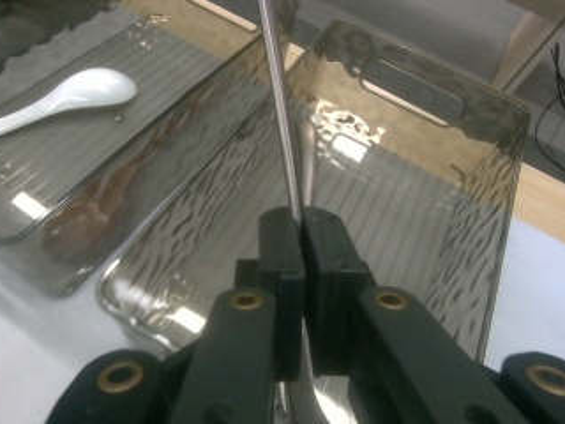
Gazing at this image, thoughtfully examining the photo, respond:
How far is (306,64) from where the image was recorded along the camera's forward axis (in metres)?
0.275

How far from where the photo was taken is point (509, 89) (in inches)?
57.23

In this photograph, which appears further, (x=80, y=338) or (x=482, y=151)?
(x=482, y=151)

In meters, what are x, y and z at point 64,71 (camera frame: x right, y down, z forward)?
(-0.179, -0.115, 0.305)

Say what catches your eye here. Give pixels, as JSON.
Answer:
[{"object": "thin silver metal utensil", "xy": [279, 106]}]

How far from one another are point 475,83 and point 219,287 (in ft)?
0.753

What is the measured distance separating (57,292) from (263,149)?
0.535 feet

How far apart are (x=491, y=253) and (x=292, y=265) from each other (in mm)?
169

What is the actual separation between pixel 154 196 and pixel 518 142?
24.2 cm

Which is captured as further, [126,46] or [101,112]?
[126,46]

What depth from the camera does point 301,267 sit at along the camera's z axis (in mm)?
78

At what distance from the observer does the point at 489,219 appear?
235mm

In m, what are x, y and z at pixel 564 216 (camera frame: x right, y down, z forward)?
(0.251, 0.004, 0.353)

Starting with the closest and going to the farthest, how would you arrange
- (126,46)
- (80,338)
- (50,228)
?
(50,228) < (80,338) < (126,46)

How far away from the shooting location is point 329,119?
335 millimetres

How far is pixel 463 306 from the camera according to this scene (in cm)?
20.6

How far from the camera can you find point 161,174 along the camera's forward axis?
23.7 cm

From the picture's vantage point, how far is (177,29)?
0.355m
